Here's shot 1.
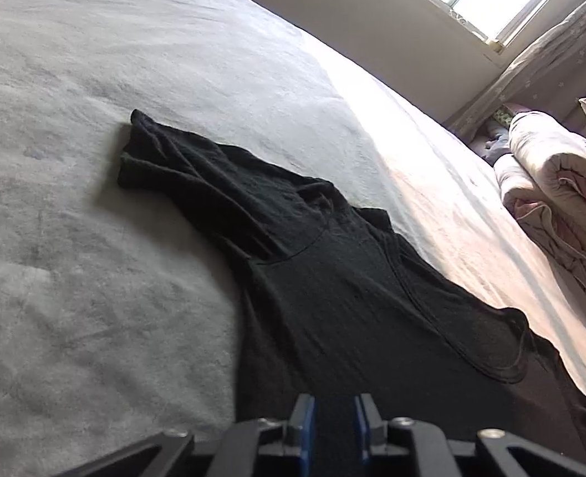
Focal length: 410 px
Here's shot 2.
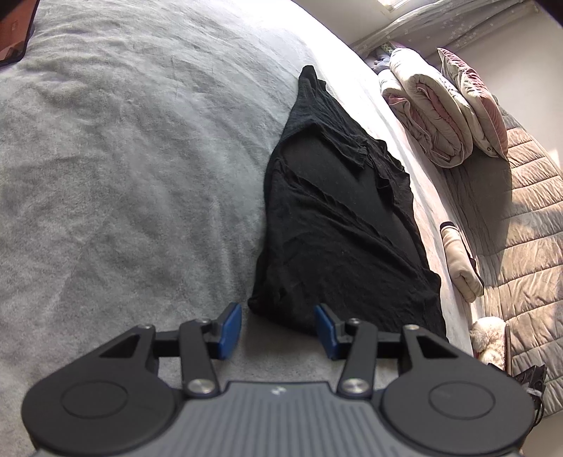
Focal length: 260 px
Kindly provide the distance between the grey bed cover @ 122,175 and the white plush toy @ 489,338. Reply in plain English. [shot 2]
0.860 metres or so.
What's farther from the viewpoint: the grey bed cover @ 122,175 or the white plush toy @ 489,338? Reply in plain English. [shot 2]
I think the white plush toy.
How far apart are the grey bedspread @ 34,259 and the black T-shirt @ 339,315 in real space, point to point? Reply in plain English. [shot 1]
They're about 0.174 metres apart.
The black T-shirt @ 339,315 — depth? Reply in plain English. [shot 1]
I'd say 0.247 metres.
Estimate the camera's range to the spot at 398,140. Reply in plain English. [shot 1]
Roughly 0.754 metres.
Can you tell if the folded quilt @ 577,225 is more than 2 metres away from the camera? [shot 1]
No.
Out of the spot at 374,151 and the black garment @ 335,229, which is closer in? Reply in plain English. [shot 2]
It looks like the black garment @ 335,229 is nearer.
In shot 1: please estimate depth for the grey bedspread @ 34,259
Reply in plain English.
I'd estimate 0.164 metres.
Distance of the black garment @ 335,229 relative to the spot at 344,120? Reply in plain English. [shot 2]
About 0.258 metres, straight-line.
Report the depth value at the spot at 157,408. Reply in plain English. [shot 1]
Depth: 0.148 metres.
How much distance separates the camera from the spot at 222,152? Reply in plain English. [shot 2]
0.195 metres from the camera.
